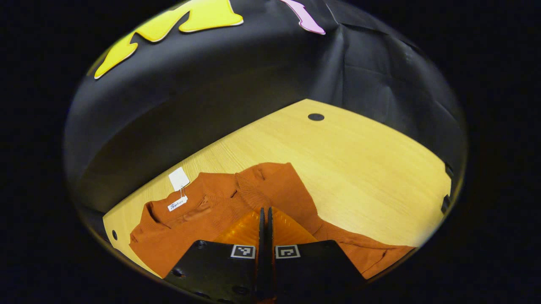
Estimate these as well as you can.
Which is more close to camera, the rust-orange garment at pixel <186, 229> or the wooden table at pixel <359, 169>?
That would be the rust-orange garment.
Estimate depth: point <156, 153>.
Around 24.2 centimetres.
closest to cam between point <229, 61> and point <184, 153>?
That's point <229, 61>.
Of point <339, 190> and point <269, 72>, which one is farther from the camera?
My answer is point <269, 72>.
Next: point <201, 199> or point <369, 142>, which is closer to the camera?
Point <201, 199> is closer.
